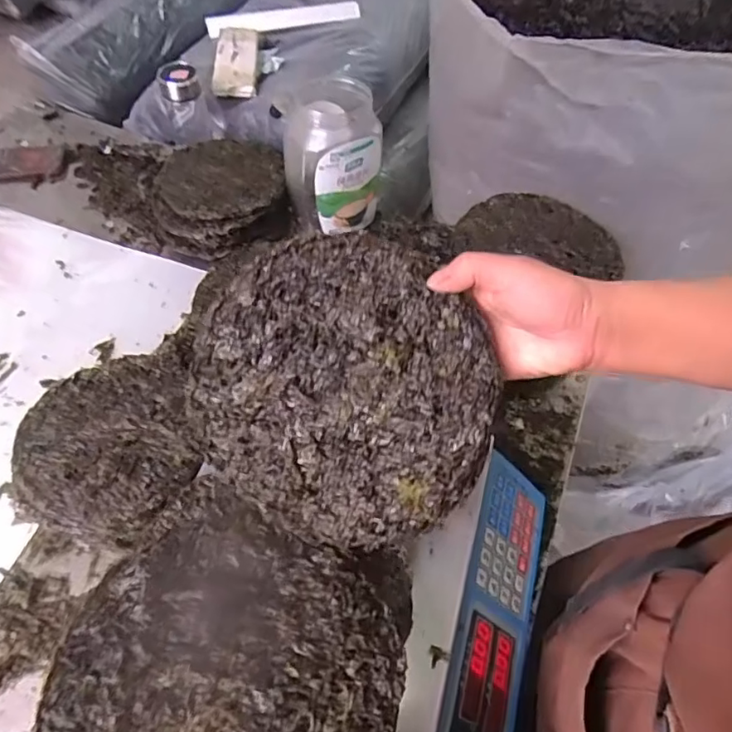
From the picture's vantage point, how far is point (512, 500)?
0.51 m

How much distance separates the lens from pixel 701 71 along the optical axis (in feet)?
1.99

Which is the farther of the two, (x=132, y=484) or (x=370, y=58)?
(x=370, y=58)

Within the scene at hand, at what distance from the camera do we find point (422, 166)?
3.771 ft

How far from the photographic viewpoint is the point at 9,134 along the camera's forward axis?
100.4 centimetres

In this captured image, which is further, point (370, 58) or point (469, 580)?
point (370, 58)

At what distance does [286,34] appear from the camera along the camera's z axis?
104.1 cm

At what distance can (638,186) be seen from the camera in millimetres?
713

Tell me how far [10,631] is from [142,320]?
0.40 meters

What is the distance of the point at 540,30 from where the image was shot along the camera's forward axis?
0.70 metres

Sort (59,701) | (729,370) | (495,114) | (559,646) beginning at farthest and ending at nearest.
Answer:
(495,114)
(559,646)
(729,370)
(59,701)

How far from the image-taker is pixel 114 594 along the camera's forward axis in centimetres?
33.8

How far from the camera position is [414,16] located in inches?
49.54

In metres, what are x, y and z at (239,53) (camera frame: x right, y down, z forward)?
(-0.225, -0.555, 0.977)

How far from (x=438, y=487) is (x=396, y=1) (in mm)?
1245

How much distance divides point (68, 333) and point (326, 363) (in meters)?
0.55

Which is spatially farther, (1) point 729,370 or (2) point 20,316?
(2) point 20,316

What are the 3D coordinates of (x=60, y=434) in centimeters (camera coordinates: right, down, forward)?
(-31.7, 7.1, 57.1)

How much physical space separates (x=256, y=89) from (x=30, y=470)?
28.81 inches

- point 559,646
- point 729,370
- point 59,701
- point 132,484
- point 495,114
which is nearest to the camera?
point 59,701

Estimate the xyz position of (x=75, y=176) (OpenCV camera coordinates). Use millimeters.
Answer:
(-501, -327, 948)

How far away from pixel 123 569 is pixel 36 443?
282mm

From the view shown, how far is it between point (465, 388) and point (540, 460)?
1.274 ft
